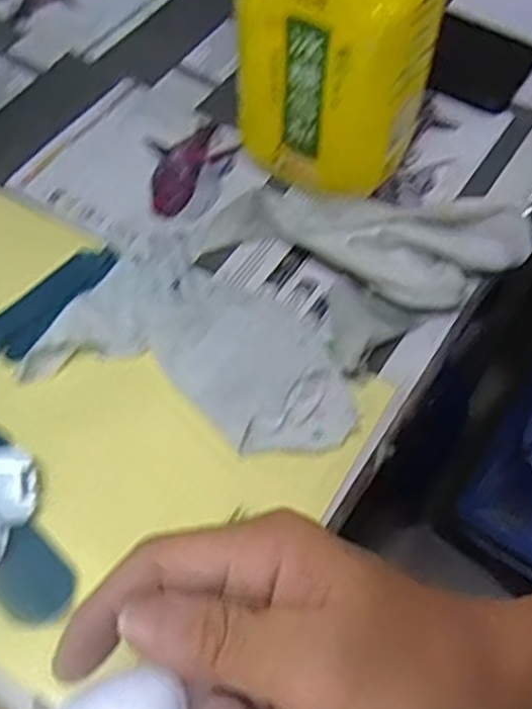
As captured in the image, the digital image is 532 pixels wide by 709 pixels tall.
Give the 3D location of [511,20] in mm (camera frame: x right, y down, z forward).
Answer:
(178, -242, 563)

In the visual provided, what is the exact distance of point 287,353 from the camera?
402 mm

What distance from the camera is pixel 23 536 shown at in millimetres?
349

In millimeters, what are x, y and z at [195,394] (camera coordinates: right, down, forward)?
(-35, 20, 384)

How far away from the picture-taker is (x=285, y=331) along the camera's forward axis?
16.22 inches

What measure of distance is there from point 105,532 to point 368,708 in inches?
6.66

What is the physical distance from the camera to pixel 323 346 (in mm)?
406

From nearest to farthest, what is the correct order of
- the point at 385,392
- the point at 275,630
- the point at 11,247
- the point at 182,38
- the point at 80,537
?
the point at 275,630
the point at 80,537
the point at 385,392
the point at 11,247
the point at 182,38

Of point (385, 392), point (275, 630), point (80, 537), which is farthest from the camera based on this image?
point (385, 392)

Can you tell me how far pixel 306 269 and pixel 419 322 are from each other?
2.78 inches

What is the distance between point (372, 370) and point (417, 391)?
0.027m

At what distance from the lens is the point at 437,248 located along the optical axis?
1.353ft

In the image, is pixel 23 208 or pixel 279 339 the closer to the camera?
pixel 279 339

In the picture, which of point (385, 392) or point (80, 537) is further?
point (385, 392)

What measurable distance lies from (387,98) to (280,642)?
287mm

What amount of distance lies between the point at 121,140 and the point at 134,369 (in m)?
0.173

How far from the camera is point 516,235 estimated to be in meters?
0.438

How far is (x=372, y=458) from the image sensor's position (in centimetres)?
38.6

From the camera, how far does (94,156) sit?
0.482 metres

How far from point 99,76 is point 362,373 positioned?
0.916ft

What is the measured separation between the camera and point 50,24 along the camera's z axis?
544 millimetres

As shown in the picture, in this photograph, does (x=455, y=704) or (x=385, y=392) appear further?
(x=385, y=392)

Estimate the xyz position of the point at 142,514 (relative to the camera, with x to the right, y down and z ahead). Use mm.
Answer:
(-58, 75, 361)
